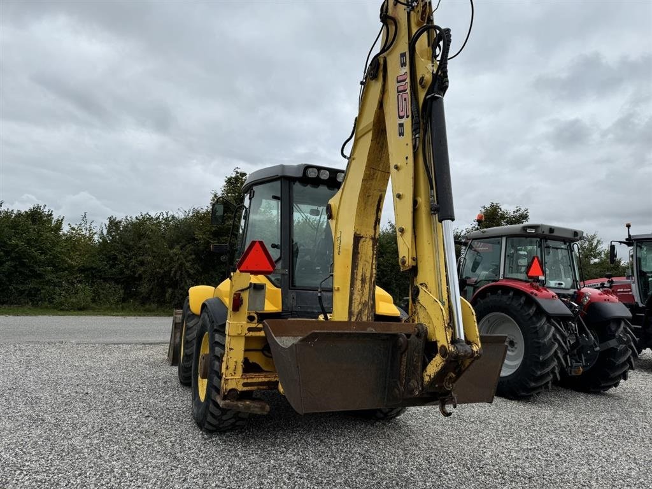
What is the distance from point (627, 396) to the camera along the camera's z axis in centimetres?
615

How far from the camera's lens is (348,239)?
10.9 ft

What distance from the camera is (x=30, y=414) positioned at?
396cm

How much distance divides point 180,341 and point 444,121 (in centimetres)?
470

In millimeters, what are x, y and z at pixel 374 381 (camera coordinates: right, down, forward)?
(276, 779, 2580)

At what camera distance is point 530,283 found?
19.6ft

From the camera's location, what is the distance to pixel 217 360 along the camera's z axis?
11.7ft

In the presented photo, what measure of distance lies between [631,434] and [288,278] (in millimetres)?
3712

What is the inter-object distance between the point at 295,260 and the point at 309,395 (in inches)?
70.6

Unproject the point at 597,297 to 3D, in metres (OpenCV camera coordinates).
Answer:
(3.79, 0.73, 6.35)

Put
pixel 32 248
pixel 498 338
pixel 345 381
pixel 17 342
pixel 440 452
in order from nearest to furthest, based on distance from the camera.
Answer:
pixel 345 381 → pixel 498 338 → pixel 440 452 → pixel 17 342 → pixel 32 248

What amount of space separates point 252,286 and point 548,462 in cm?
268

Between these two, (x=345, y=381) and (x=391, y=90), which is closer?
(x=345, y=381)

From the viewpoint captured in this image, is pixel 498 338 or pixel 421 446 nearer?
pixel 498 338

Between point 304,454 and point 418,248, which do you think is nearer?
point 418,248

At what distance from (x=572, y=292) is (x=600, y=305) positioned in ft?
1.65

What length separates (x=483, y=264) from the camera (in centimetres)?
719

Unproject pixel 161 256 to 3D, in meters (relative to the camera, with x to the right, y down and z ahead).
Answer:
(-6.27, 0.45, 17.33)

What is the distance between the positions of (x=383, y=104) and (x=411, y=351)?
5.70ft

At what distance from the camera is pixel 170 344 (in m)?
6.59

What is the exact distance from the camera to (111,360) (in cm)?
663

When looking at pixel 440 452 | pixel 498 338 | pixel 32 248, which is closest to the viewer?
pixel 498 338

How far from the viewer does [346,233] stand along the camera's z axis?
3350 millimetres
